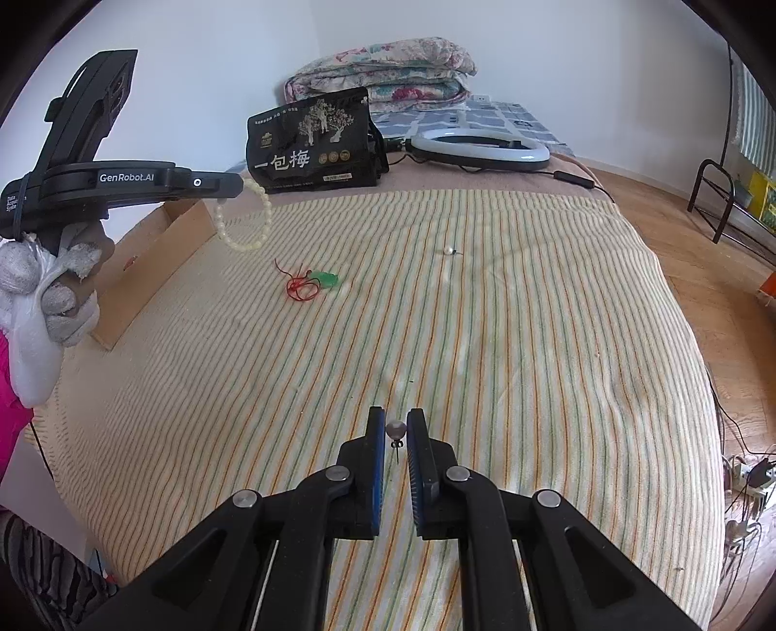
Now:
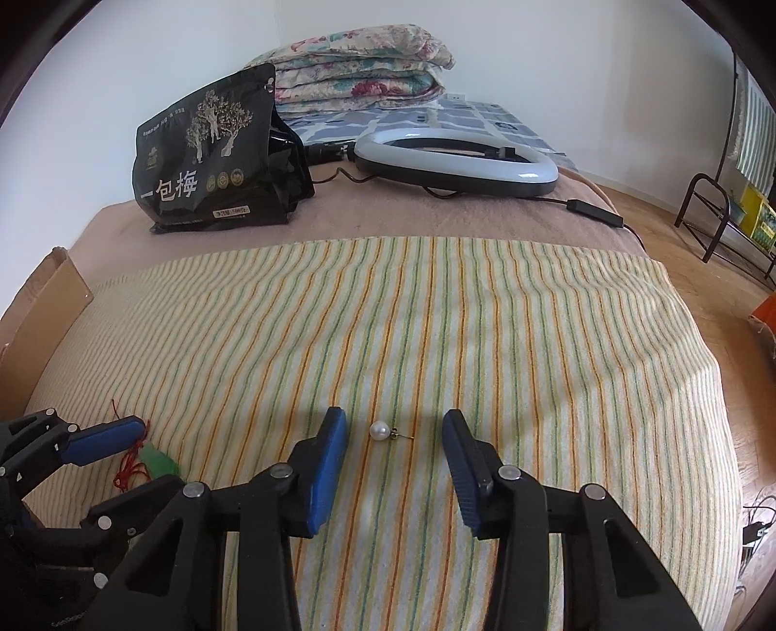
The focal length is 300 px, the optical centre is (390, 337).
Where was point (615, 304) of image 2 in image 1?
[571, 217]
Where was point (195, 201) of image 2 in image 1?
[308, 170]
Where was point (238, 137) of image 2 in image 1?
[344, 131]
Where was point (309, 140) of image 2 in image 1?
hidden
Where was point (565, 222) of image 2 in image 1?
[550, 184]
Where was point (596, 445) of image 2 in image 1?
[553, 263]
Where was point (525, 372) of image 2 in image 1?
[514, 236]
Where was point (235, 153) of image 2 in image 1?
[343, 140]
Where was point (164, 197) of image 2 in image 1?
[278, 167]
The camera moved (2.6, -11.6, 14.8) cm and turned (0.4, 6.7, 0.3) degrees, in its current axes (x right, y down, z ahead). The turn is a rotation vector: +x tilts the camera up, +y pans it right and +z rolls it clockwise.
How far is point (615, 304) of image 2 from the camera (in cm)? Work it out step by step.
In image 1: (571, 217)
Lens distortion: too large to triangulate
Depth by eye ≈ 15.6 cm
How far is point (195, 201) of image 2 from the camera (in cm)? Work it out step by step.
In image 1: (308, 170)
Lens distortion: too large to triangulate
Depth by eye ≈ 23.8 cm
